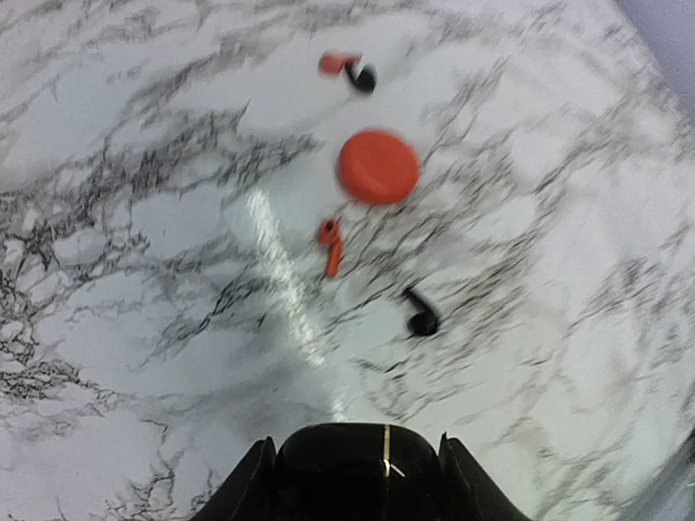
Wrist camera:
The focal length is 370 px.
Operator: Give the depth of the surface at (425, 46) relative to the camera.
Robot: Estimated at 25.7 centimeters.
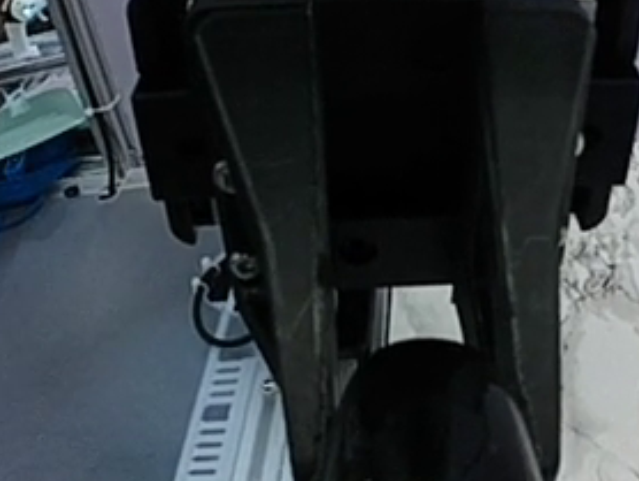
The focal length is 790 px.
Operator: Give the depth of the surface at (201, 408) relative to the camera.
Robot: Estimated at 52.2 centimeters.
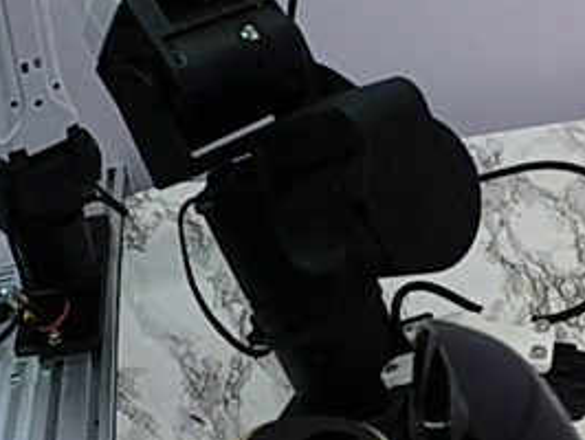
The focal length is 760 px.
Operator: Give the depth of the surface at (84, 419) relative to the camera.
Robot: Estimated at 48.6 centimeters.
